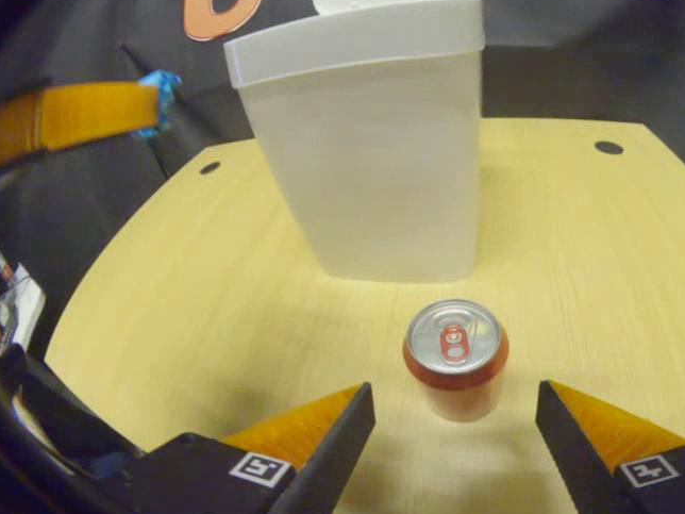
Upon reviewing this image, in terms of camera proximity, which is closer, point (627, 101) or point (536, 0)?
point (536, 0)

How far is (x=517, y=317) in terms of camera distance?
0.287 m

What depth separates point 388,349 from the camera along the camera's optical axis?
30.9cm

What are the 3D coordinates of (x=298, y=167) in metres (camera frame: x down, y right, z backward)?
(-0.086, -0.042, -0.288)

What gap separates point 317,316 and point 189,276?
244mm

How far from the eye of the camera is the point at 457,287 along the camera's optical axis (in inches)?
13.29

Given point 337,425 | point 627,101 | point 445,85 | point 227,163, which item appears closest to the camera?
point 337,425

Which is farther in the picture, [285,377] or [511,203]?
[511,203]

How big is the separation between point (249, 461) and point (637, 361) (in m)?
0.312

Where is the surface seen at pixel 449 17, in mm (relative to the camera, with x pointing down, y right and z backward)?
(-173, 51, -157)

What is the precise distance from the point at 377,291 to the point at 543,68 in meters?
0.569

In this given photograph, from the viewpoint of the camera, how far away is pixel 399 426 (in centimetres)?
25.1

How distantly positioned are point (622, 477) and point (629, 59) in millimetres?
752

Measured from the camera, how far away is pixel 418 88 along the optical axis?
0.201 m

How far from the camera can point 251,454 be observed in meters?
0.085

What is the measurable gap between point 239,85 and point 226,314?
28.9cm

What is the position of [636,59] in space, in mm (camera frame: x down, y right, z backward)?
(-450, 521, -355)

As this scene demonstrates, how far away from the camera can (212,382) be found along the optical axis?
33.7 cm

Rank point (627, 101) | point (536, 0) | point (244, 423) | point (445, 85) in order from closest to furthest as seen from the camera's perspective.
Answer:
1. point (445, 85)
2. point (244, 423)
3. point (536, 0)
4. point (627, 101)

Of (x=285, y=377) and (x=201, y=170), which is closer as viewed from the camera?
(x=285, y=377)

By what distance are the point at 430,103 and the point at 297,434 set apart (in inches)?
9.04

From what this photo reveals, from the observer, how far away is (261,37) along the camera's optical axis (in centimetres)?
19.9

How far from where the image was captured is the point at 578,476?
68mm
